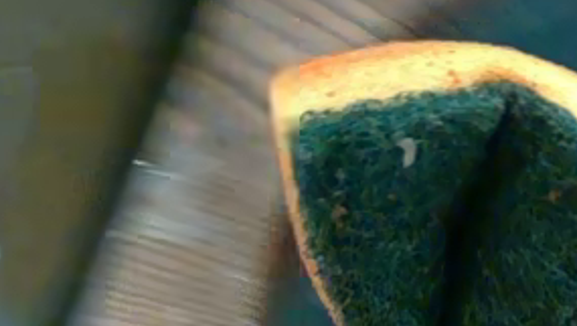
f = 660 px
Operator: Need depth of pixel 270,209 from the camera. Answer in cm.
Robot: approx. 25.6 cm
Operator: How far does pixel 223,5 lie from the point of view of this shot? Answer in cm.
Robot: approx. 24.2 cm
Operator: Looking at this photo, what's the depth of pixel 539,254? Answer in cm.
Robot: approx. 6.7 cm
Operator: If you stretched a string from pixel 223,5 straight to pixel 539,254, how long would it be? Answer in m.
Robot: approx. 0.193 m
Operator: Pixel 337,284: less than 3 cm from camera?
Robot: nope
